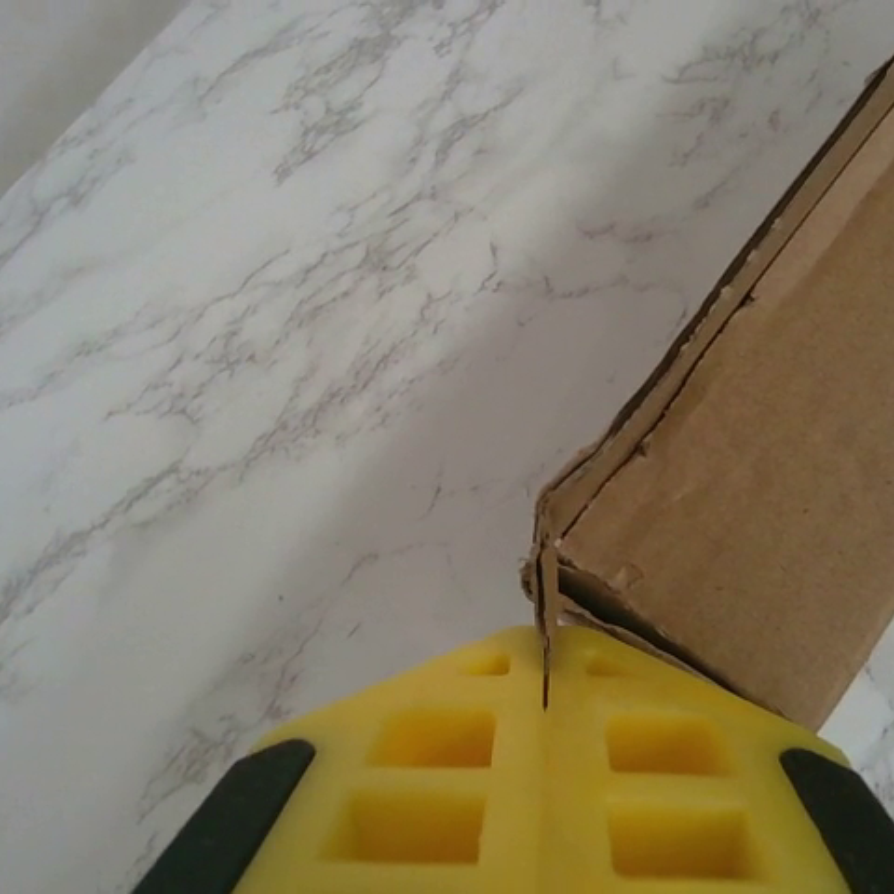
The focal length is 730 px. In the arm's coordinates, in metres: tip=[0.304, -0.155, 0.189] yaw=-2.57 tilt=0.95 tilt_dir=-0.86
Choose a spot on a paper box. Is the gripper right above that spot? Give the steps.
Paper box: pixel (880, 356)
Where the gripper would land: (645, 733)
Offset right in the picture ≈ 0.054 m
Offset up in the picture ≈ 0.054 m
Picture right, in the arm's axes = (cos(yaw), sin(yaw)) = (cos(-2.57), sin(-2.57)) = (-0.841, -0.541)
Picture up, in the arm's axes = (-sin(yaw), cos(yaw)) = (0.541, -0.841)
Move = offset right × picture right + offset up × picture up = 0.054 × (-0.841, -0.541) + 0.054 × (0.541, -0.841) = (-0.016, -0.075) m
Target = tip + move = (0.304, -0.155) + (-0.016, -0.075) = (0.288, -0.230) m
Length of the move = √((-0.016)² + (-0.075)²) = 0.077 m
Lined up (within 0.02 m)? 0.077 ≥ 0.02, so no
